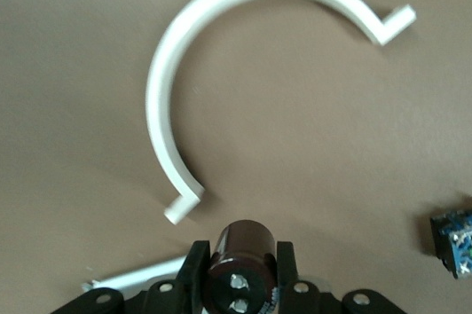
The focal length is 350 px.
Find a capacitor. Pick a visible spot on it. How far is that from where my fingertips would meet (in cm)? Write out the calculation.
Where the fingertips would meet: at (242, 273), depth ≈ 16.4 cm
Capacitor: at (239, 272), depth ≈ 13.3 cm
Ahead = object depth - fingertip depth = 13.3 - 16.4 = -3.1 cm
Right of the fingertips ≈ 0.1 cm
Down from the fingertips ≈ -1.2 cm
Distance = √(ahead² + right² + down²) = √((-3.1)² + 0.1² + (-1.2)²) = 3.3 cm
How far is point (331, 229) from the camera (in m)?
0.24
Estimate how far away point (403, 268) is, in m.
0.25
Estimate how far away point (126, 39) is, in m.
0.22
